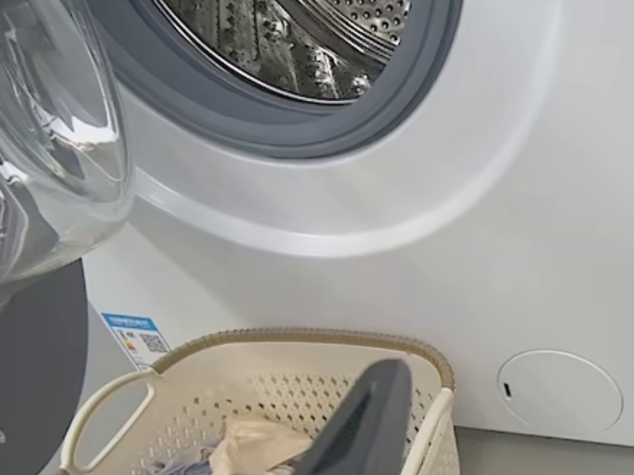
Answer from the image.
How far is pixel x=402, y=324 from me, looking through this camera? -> roughly 59.4 centimeters
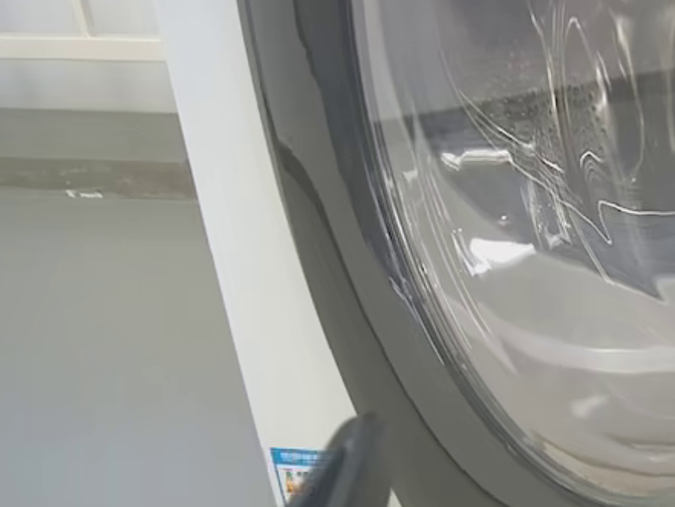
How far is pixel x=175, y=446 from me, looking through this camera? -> roughly 84.8 centimeters
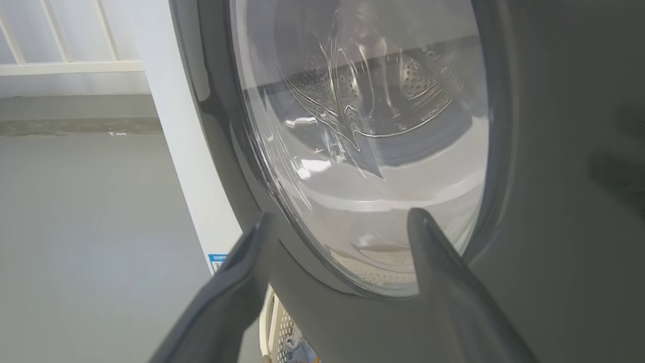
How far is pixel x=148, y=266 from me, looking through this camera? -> roughly 75.1 centimeters
